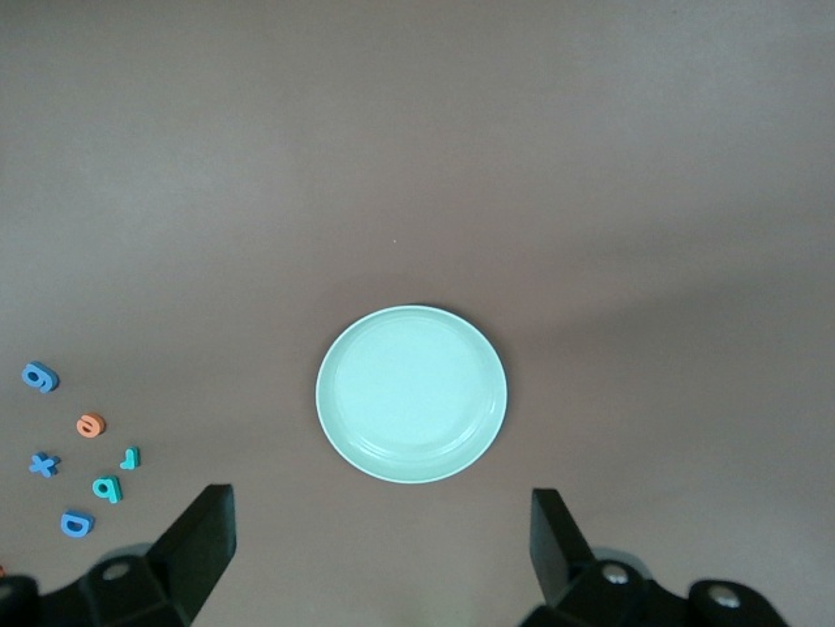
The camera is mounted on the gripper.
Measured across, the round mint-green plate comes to 7.8 inches.
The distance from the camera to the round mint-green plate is 21.3 inches.
